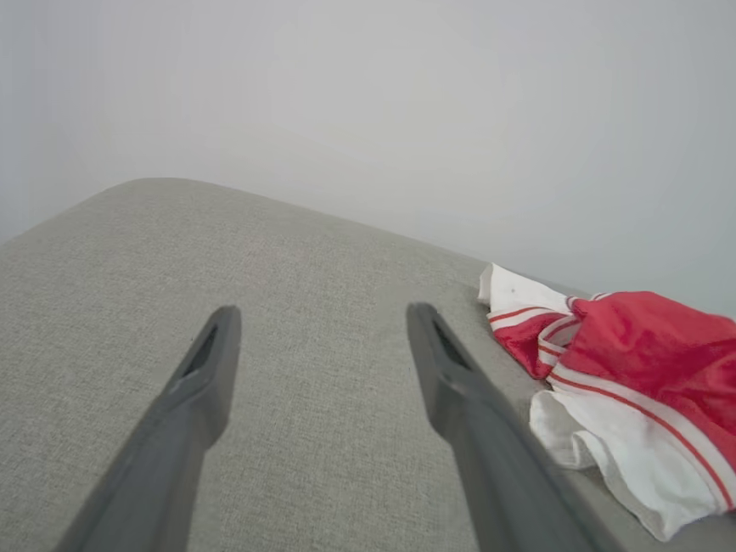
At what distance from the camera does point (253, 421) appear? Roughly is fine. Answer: approx. 24 centimetres
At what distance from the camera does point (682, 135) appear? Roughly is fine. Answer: approx. 62 centimetres
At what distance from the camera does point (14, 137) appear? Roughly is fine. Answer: approx. 67 centimetres
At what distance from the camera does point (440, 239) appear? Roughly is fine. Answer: approx. 72 centimetres
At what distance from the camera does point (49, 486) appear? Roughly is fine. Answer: approx. 19 centimetres
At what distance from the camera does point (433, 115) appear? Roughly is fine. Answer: approx. 62 centimetres
